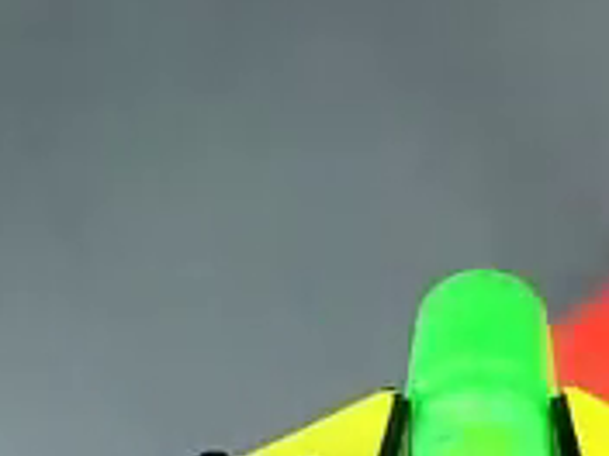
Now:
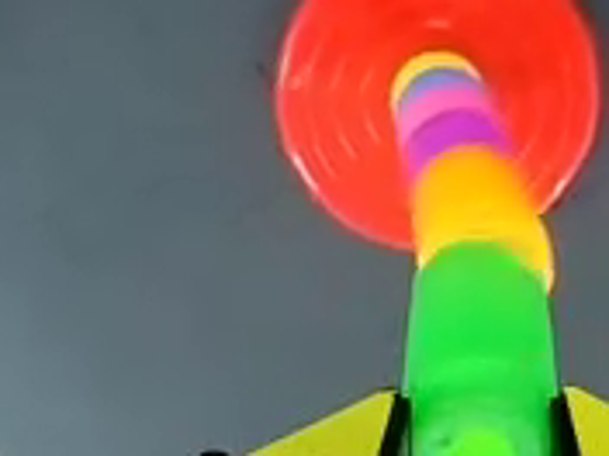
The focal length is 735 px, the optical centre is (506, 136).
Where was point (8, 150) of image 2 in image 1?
[58, 398]
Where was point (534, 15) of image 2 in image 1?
out of view
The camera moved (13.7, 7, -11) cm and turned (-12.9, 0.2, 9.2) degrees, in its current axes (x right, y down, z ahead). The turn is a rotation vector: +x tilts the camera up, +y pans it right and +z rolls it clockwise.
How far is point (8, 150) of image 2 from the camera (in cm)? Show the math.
Match in image 1: (58, 398)
Lens distortion: too large to triangulate
Depth ~ 37.7 cm
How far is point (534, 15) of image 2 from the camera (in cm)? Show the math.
Match in image 1: out of view, so can't triangulate
Depth ~ 37.7 cm
